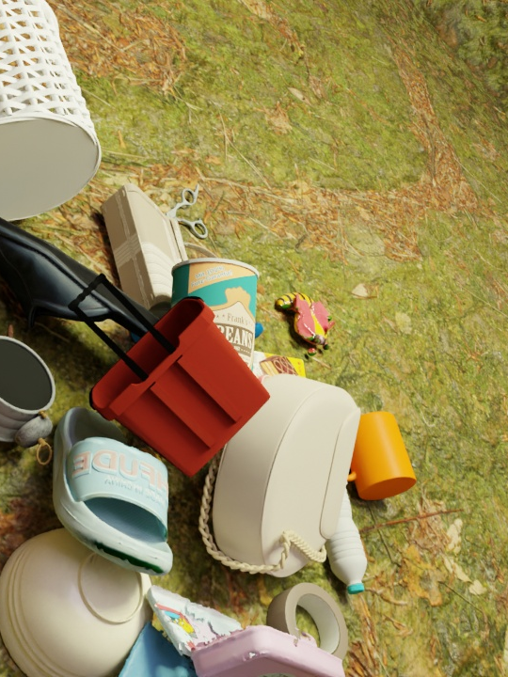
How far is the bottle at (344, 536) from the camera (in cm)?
105.4
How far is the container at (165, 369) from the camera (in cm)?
82.4
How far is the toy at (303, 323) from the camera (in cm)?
126.5
